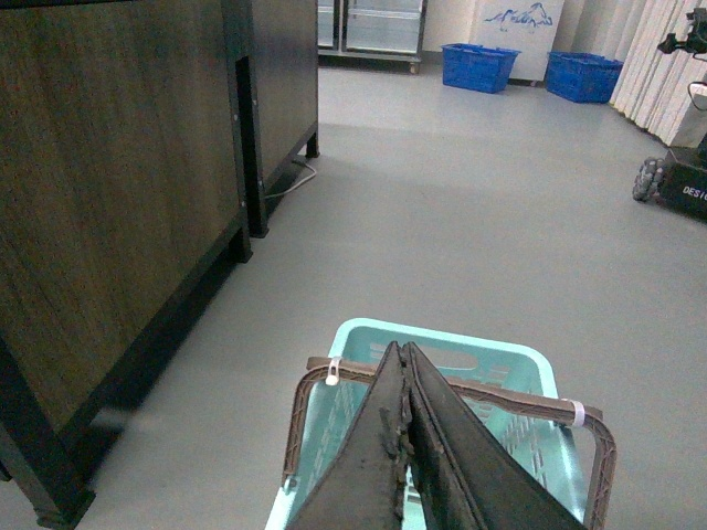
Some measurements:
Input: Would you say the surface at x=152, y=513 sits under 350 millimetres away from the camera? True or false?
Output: False
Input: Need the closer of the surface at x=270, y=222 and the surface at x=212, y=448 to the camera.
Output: The surface at x=212, y=448, I think.
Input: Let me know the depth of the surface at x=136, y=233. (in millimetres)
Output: It's about 632 millimetres away.
